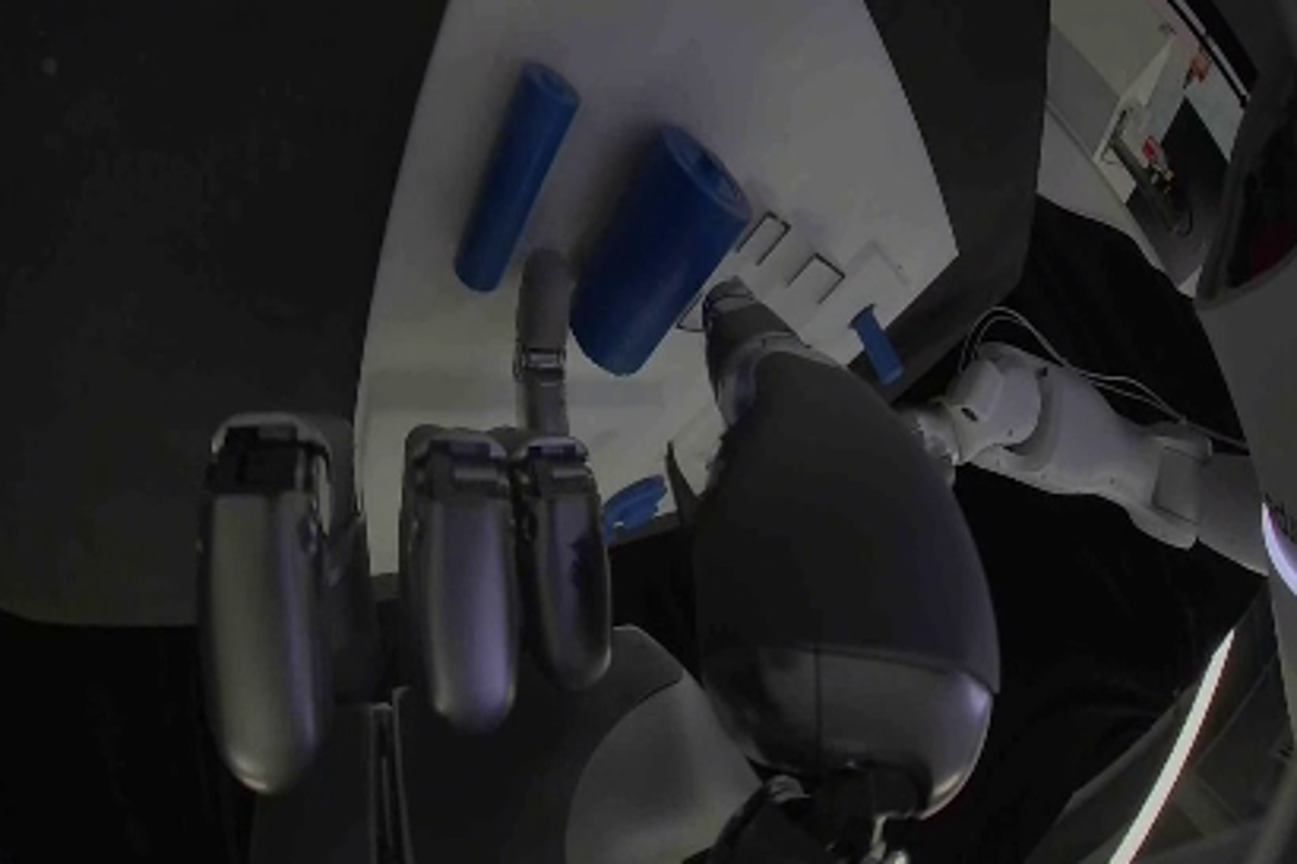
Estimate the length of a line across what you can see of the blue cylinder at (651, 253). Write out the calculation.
Real size ≈ 3.0 cm
Endpoints: (607, 227), (702, 284)
Size in the image = √((702 - 607)² + (284 - 227)²) = 111 px
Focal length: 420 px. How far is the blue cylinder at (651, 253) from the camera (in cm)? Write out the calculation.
Distance from the camera = focal length · real size / size in the image = 420 · 3.0 / 111 = 11.4 cm
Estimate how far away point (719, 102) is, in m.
0.111
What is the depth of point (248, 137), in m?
0.070
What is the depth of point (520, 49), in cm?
8.2
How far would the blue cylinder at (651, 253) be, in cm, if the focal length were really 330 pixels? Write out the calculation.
Distance from the camera = focal length · real size / size in the image = 330 · 3.0 / 111 = 8.9 cm
